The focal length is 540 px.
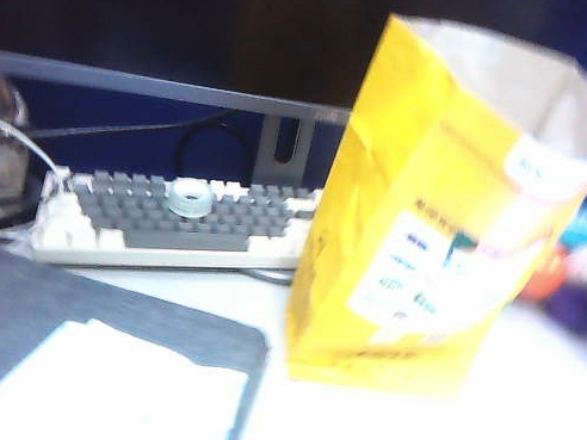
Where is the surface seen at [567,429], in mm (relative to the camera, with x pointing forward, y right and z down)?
(434, 226, 173)

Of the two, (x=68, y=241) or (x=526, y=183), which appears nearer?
(x=526, y=183)

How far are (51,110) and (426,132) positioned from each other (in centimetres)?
44.8

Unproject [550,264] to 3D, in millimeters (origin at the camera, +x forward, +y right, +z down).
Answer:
(599, 289, 50)

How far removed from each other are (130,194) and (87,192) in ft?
0.132

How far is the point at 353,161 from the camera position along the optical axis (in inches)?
14.75

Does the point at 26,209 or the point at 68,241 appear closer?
the point at 68,241

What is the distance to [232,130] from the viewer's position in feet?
2.147

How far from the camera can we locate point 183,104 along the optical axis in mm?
629

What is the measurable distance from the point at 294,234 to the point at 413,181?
0.928ft

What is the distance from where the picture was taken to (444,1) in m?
0.532

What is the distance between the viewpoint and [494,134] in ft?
0.910

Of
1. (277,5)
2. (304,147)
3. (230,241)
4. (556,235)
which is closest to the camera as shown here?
(556,235)

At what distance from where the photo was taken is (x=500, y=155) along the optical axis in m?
0.280

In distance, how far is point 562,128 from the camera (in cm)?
35.6

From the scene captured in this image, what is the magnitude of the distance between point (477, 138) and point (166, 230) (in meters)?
0.338

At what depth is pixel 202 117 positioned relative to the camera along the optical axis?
642 millimetres

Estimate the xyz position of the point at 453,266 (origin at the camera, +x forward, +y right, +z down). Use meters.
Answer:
(0.337, 0.101, 0.029)

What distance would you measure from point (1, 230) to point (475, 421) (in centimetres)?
45.7

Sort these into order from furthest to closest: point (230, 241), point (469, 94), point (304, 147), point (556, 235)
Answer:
point (304, 147) → point (230, 241) → point (556, 235) → point (469, 94)

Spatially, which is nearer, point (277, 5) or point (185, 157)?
point (277, 5)

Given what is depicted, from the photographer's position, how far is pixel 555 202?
293mm

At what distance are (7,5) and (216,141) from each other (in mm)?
272
